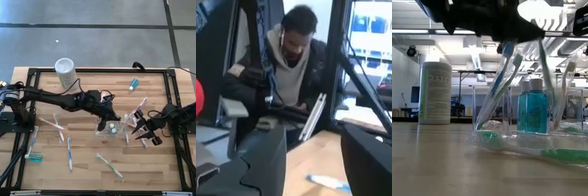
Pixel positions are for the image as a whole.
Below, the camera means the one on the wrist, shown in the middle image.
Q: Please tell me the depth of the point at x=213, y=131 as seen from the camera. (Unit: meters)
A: That's 2.53 meters.
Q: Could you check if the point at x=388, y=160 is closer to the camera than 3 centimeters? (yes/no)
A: no
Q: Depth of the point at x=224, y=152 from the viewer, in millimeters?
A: It's roughly 2139 millimeters from the lens.
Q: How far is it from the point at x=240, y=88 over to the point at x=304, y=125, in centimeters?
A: The distance is about 60 centimeters.
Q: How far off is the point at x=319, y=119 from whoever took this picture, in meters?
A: Estimated at 0.74 meters.
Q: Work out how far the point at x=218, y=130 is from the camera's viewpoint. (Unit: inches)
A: Roughly 101 inches from the viewpoint.
